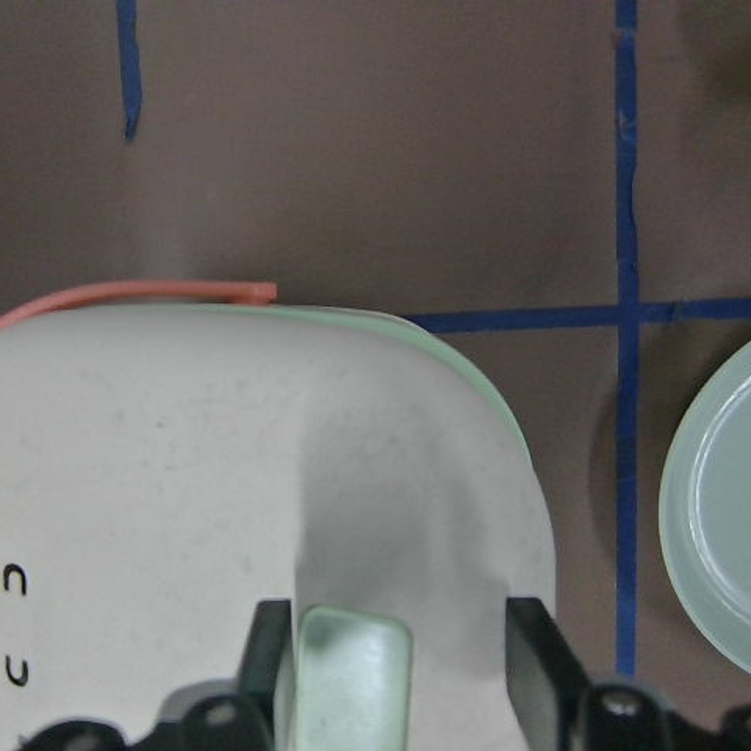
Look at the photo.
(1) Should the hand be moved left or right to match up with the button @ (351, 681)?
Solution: Easy: left.
